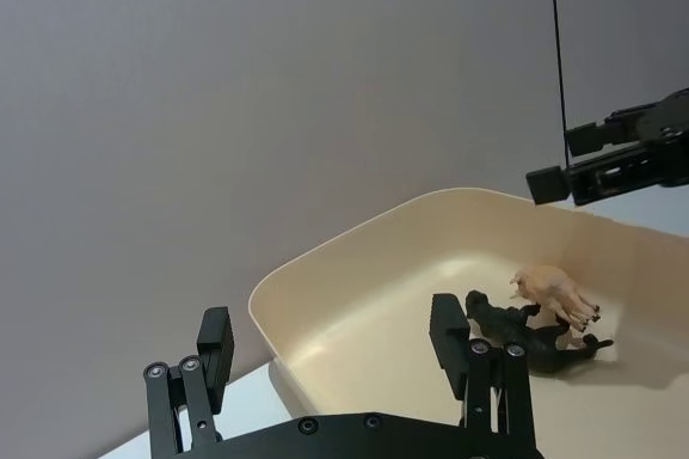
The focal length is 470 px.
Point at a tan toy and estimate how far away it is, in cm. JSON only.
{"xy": [543, 286], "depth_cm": 33.3}
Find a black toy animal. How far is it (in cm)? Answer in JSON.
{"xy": [504, 325], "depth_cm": 34.7}
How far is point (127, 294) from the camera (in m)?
0.361
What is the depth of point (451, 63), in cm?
44.0
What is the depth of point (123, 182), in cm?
33.8
